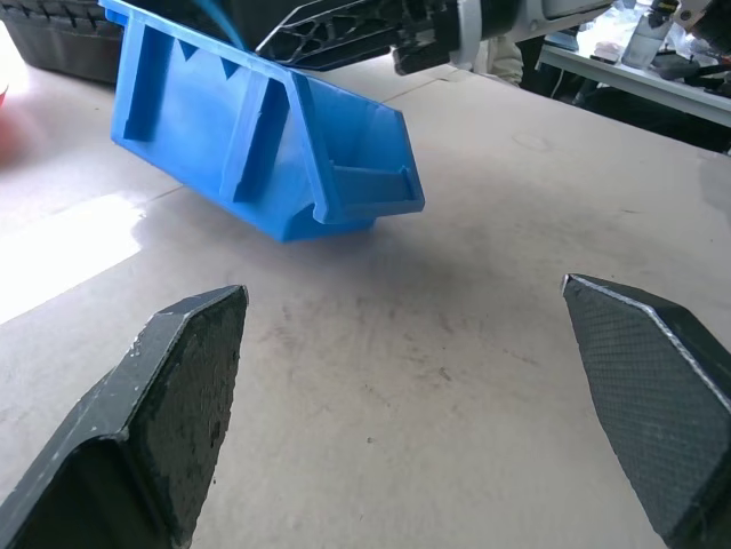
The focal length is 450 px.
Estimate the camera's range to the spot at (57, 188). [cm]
25.5 cm
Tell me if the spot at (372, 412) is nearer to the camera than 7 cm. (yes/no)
no
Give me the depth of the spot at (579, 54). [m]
1.003 m
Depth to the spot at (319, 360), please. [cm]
19.6 cm
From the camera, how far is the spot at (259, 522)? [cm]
14.2 cm
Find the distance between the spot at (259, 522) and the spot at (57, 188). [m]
0.223 m
